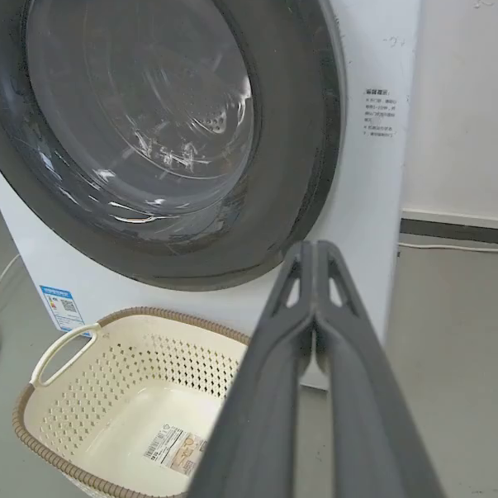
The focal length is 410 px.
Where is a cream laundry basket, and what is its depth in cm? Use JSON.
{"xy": [117, 418], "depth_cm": 63.5}
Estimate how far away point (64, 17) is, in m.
0.46
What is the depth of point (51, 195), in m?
0.54
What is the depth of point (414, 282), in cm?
91.2
